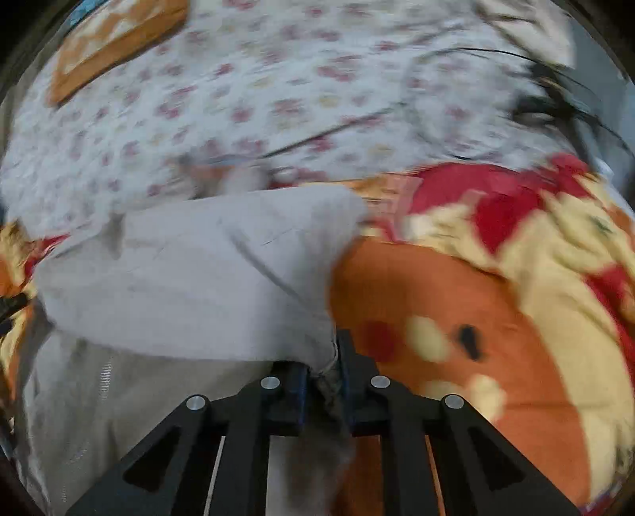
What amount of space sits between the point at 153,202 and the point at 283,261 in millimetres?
288

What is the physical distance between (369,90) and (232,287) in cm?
31.1

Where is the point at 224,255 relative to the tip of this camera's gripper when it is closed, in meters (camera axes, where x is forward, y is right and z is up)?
(0.014, -0.062, 0.045)

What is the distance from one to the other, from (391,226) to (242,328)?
0.18 m

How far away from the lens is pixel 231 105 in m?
0.26

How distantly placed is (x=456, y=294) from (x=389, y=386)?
0.14 meters

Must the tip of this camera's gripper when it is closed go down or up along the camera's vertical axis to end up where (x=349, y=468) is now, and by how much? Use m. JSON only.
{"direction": "down", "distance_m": 0.069}

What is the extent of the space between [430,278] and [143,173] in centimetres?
40.5

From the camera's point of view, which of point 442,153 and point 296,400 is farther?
point 442,153

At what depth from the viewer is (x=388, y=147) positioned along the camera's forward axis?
0.30m

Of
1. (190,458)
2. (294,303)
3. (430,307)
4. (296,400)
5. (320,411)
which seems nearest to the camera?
(190,458)

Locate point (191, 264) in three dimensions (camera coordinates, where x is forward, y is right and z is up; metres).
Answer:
(0.140, -0.082, 0.002)

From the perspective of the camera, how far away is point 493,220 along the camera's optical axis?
180mm

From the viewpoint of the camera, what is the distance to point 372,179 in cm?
28.5

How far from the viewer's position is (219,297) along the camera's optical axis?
0.12 metres

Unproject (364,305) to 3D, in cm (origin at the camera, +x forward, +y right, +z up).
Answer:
(17.3, 3.1, -2.6)

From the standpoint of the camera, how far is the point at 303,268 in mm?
140

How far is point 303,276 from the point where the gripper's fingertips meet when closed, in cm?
3.5

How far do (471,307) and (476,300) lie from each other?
0.01m

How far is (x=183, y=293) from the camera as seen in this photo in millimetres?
127

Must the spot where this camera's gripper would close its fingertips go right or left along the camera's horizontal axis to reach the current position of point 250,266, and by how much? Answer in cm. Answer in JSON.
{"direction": "left", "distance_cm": 4.2}

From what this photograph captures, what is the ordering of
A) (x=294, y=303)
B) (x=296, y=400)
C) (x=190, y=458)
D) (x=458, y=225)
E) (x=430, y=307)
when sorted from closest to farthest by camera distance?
(x=190, y=458)
(x=296, y=400)
(x=294, y=303)
(x=430, y=307)
(x=458, y=225)

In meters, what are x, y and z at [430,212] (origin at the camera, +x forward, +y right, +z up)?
(0.228, 0.112, 0.058)

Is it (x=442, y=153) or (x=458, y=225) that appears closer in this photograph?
(x=458, y=225)

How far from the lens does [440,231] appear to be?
221mm

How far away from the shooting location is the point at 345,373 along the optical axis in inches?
3.22
